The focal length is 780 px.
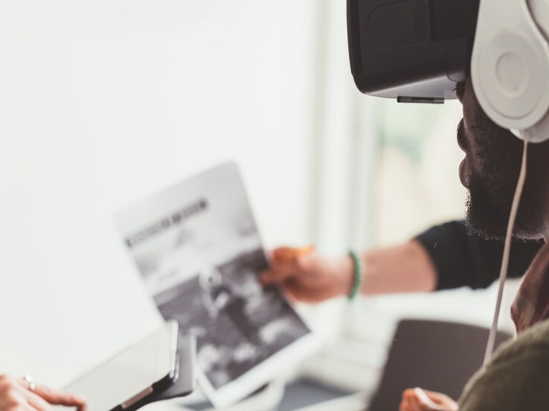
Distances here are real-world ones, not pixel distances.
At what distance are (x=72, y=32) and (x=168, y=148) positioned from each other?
1.73 feet

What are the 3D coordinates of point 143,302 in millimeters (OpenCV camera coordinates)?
(-457, 338, 2723)

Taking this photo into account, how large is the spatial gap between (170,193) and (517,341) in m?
0.77

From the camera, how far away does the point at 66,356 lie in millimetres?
2479

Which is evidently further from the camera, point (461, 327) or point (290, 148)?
point (290, 148)

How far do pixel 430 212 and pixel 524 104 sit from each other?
267 centimetres

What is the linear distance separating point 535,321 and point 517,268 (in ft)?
1.21

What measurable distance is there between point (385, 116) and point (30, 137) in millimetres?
1536

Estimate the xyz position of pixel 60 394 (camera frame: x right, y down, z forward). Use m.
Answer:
(-0.27, 0.24, 0.98)

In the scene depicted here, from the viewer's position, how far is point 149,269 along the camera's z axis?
1.18 meters

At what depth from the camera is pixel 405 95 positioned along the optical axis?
2.43ft

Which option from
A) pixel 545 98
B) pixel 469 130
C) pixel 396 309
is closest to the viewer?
pixel 545 98

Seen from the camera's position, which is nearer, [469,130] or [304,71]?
[469,130]

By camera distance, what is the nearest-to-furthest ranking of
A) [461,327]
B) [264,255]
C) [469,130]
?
[469,130]
[264,255]
[461,327]

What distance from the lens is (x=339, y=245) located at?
11.2 ft

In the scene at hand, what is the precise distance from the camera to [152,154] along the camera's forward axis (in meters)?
2.69

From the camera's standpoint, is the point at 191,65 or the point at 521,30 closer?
the point at 521,30

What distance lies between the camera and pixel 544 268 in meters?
0.53

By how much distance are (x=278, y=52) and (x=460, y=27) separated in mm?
2510

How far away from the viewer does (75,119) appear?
2441 millimetres

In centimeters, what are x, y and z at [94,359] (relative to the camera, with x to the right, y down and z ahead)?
(-59, 51, 256)

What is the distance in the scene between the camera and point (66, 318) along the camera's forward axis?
8.12 feet

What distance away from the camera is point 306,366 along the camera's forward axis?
3451 mm
